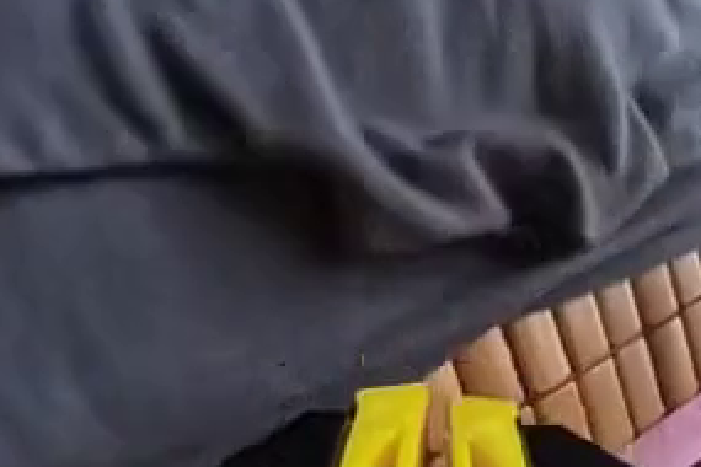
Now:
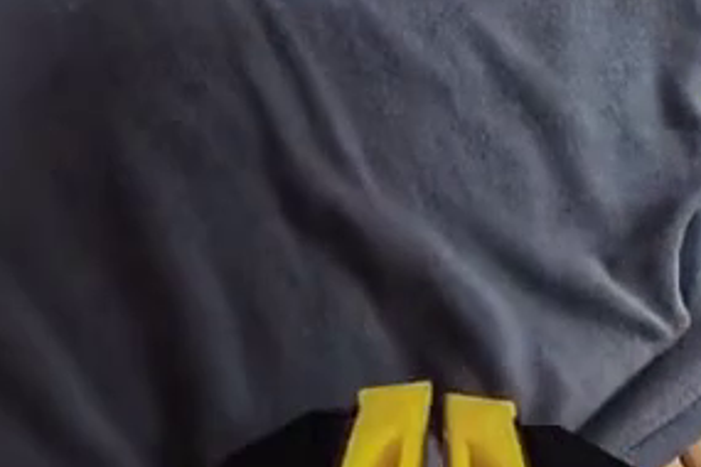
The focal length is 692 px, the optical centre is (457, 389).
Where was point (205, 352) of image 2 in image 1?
[417, 60]
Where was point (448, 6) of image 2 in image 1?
out of view
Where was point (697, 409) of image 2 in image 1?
out of view
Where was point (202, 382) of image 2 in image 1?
[413, 81]
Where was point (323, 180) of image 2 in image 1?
out of view
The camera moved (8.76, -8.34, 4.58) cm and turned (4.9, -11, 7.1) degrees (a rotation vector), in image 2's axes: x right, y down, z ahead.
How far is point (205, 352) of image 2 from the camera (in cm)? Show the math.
Match in image 1: (417, 60)
Lens distortion: too large to triangulate
Depth by eye: about 18.6 cm
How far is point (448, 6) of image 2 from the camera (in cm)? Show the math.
Match in image 1: out of view, so can't triangulate
Depth by eye: about 21.1 cm
